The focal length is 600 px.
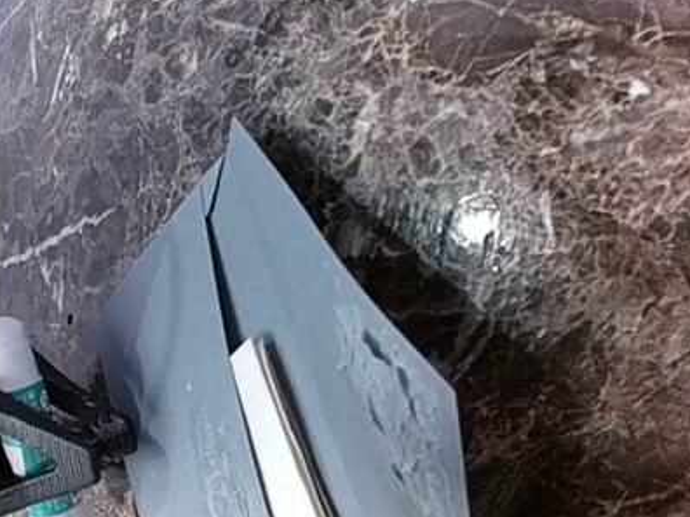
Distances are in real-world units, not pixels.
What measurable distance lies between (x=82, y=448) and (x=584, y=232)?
0.165 metres

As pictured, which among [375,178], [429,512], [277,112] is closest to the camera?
[429,512]

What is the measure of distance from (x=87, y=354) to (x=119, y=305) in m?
0.041

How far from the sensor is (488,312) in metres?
0.123

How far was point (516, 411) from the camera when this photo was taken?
0.116 m

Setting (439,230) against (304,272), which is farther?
(304,272)

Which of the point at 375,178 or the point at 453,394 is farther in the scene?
the point at 375,178

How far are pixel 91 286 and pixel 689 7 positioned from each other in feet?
0.809

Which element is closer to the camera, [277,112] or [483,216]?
[483,216]

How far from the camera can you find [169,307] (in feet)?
0.653

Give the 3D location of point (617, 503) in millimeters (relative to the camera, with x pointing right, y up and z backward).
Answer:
(52, -46, -98)

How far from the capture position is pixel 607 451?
102mm

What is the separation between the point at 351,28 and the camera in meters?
0.158

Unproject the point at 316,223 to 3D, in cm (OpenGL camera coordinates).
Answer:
(-0.8, 0.9, -15.9)

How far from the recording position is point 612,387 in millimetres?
103

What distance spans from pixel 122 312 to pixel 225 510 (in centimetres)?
9.5

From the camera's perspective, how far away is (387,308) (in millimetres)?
141

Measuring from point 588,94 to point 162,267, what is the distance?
15.3cm

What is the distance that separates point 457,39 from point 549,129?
34 millimetres

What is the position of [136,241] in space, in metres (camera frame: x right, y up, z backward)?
(-0.082, 0.007, -0.227)

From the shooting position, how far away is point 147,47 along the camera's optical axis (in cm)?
24.2

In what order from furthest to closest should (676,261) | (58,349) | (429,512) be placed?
(58,349) → (429,512) → (676,261)

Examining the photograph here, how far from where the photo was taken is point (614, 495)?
0.099m
